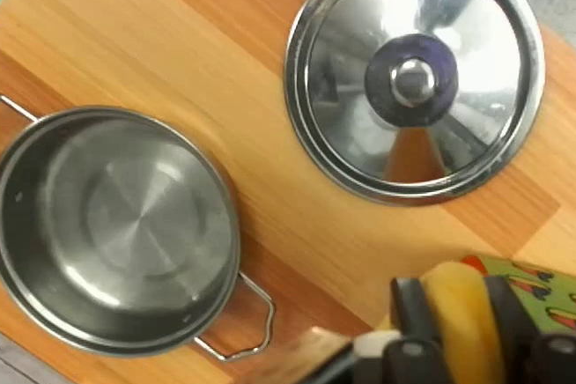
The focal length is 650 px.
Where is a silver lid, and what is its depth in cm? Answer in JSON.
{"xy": [414, 74], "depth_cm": 25.4}
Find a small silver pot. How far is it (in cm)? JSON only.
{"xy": [109, 210], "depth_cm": 27.5}
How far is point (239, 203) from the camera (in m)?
0.277
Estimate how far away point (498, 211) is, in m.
0.270
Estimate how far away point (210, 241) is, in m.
0.275
